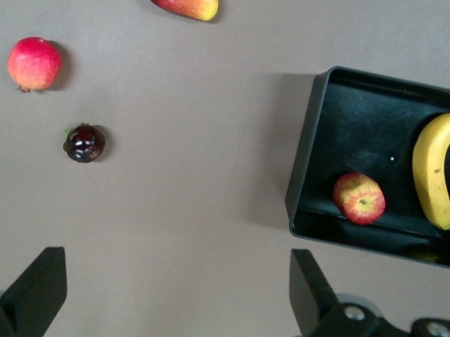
Prompt: Would you mind estimating how wide the small dark fruit at [84, 145] is?
[1] 2.3 in
[2] 1.5 in
Response: 1

Prompt: How wide is the apple at [357, 195], for grasping purposes?
[1] 3.1 in
[2] 1.1 in
[3] 1.8 in
[4] 0.6 in
Response: 1

Prompt: width of the pink-red fruit at [35, 61]?
[1] 2.1 in
[2] 3.0 in
[3] 4.2 in
Response: 2

